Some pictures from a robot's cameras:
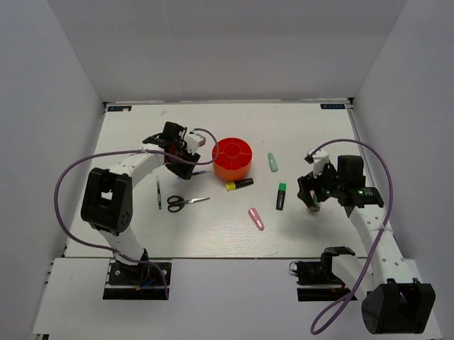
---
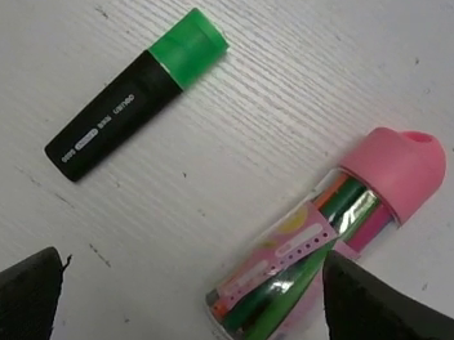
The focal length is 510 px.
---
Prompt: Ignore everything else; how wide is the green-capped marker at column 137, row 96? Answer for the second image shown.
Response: ~26 millimeters

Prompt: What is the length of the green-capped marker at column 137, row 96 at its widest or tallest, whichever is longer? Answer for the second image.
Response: ~104 millimeters

